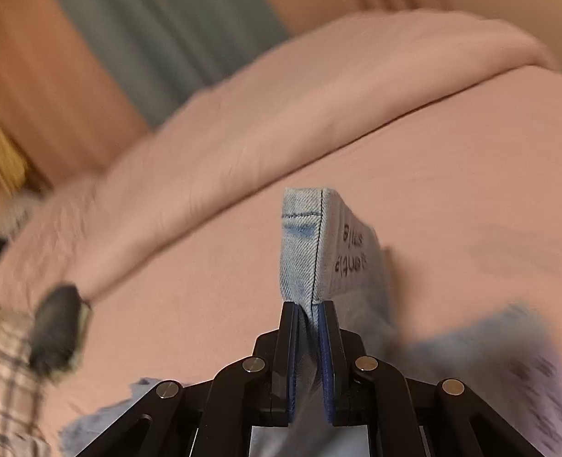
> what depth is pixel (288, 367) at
8.0 centimeters
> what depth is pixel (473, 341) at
16.1 centimeters
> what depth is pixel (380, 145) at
38.4 centimeters
